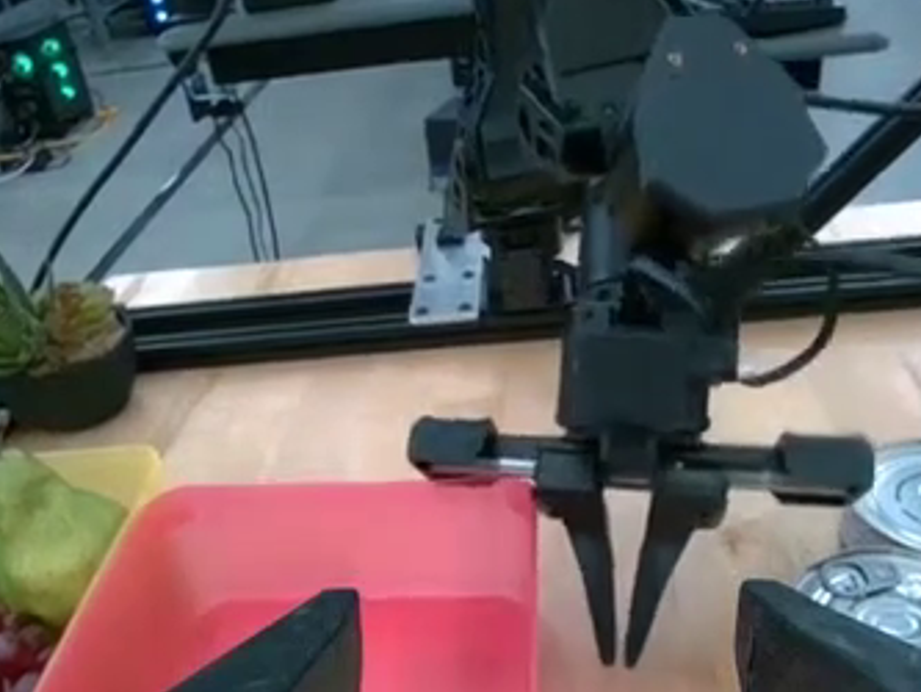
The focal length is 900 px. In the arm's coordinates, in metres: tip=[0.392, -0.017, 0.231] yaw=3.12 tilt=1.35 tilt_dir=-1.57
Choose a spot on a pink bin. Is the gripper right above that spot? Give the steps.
Pink bin: at (236, 549)
Where the gripper would land: below the picture
Offset right in the picture ≈ -0.144 m
Offset up in the picture ≈ 0.263 m
Picture right, in the arm's axes = (cos(yaw), sin(yaw)) = (cos(3.12), sin(3.12)) = (-1.000, 0.022)
Picture up, in the arm's axes = (-sin(yaw), cos(yaw)) = (-0.022, -1.000)
Move = offset right * picture right + offset up * picture up = -0.144 * (-1.000, 0.022) + 0.263 * (-0.022, -1.000) = (0.138, -0.266) m
Target = tip + move = (0.392, -0.017) + (0.138, -0.266) = (0.530, -0.283) m
Distance to move = sqrt(0.138^2 + (-0.266)^2) = 0.300 m
Lined up (within 0.02 m)? 0.300 >= 0.02, so no
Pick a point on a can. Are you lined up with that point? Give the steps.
Can: at (891, 588)
Where the gripper would land: below the picture
Offset right in the picture ≈ 0.145 m
Offset up in the picture ≈ 0.196 m
Picture right, in the arm's axes = (cos(yaw), sin(yaw)) = (cos(3.12), sin(3.12)) = (-1.000, 0.022)
Picture up, in the arm's axes = (-sin(yaw), cos(yaw)) = (-0.022, -1.000)
Move = offset right * picture right + offset up * picture up = 0.145 * (-1.000, 0.022) + 0.196 * (-0.022, -1.000) = (-0.149, -0.193) m
Target = tip + move = (0.392, -0.017) + (-0.149, -0.193) = (0.243, -0.210) m
Distance to move = sqrt((-0.149)^2 + (-0.193)^2) = 0.244 m
Lined up (within 0.02 m)? 0.244 >= 0.02, so no
